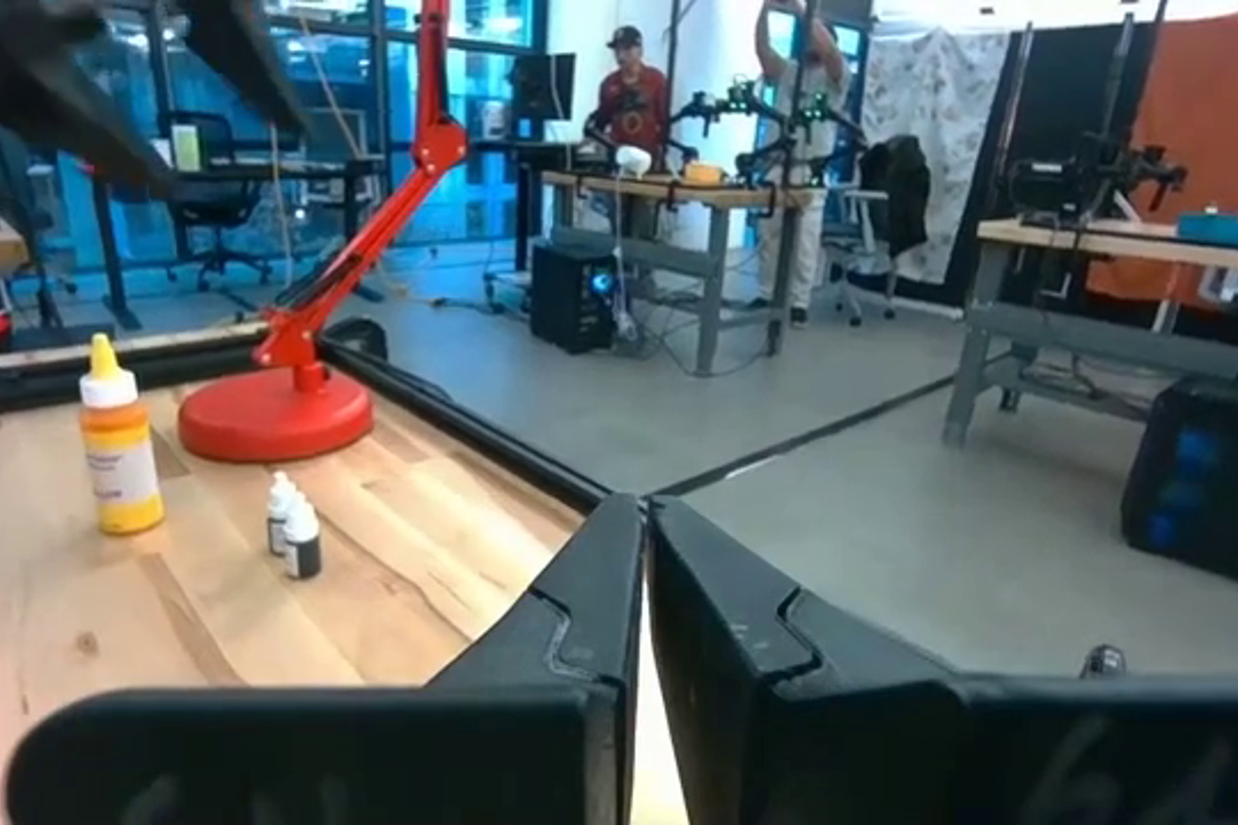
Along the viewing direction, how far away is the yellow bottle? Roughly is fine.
Around 428 millimetres.
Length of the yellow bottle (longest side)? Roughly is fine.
That's around 119 millimetres.
